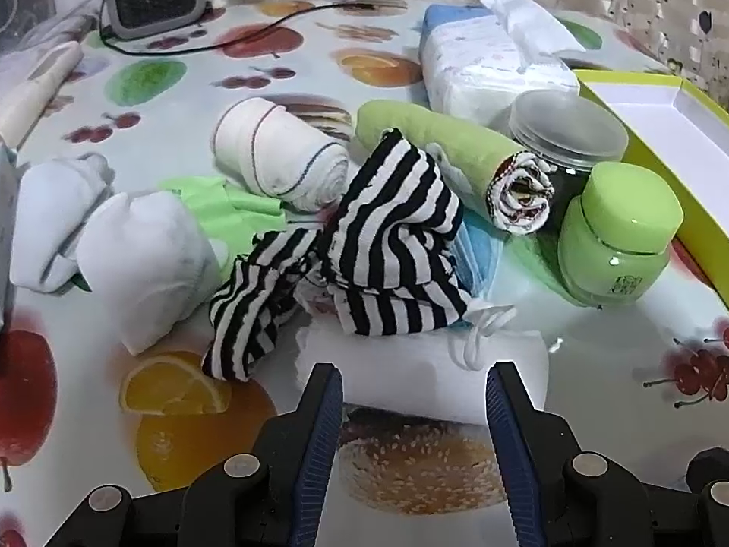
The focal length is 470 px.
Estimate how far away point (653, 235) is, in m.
0.195
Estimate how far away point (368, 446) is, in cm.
17.7
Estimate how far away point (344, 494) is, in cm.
16.2
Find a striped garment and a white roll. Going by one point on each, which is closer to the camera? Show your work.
Striped garment: at (384, 264), depth ≈ 15.4 cm
White roll: at (283, 158), depth ≈ 23.2 cm
Depths: 15.4 < 23.2
Closer: striped garment
